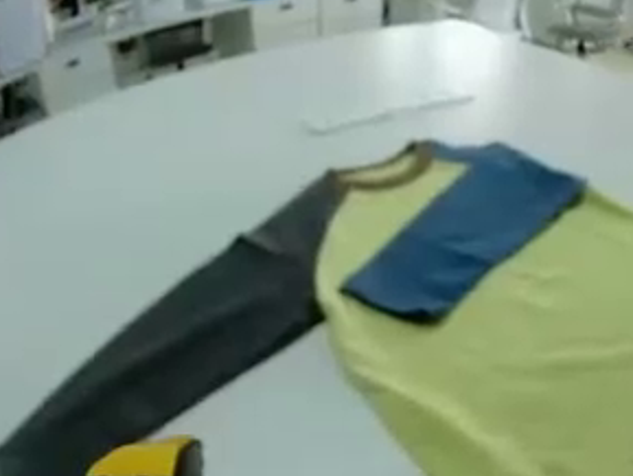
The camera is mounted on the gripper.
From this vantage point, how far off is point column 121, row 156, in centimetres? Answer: 70.3 cm
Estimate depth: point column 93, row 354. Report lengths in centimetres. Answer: 36.6 cm
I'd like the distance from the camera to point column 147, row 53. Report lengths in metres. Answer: 3.141 m
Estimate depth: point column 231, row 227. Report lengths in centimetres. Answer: 49.3 cm
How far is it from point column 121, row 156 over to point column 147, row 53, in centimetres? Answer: 290.1 cm
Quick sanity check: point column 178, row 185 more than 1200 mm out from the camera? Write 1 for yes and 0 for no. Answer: 0
